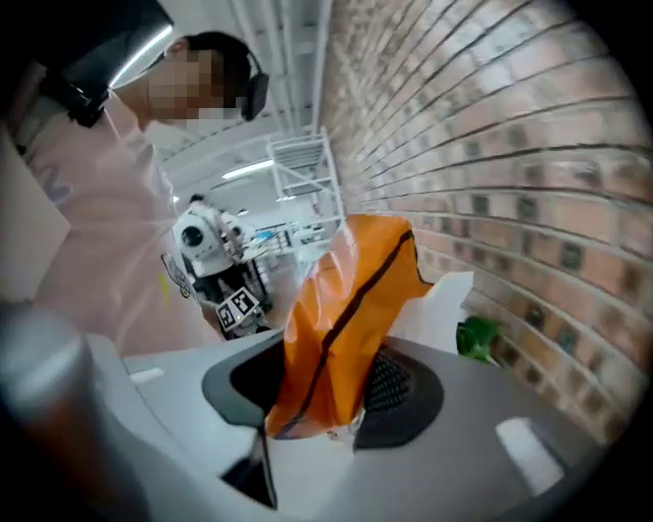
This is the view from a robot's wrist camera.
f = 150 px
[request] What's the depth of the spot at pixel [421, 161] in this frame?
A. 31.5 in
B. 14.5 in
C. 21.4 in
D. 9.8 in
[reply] B. 14.5 in
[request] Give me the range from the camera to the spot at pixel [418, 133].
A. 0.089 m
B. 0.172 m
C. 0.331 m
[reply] C. 0.331 m
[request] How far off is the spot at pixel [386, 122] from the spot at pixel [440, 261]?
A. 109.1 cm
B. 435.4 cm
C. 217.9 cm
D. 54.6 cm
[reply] D. 54.6 cm
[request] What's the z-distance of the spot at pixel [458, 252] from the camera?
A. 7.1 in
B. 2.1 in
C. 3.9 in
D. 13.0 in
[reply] D. 13.0 in
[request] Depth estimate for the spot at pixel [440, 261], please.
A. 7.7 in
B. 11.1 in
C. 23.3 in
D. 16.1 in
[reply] D. 16.1 in
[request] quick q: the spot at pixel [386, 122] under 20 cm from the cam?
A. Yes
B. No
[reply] B. No
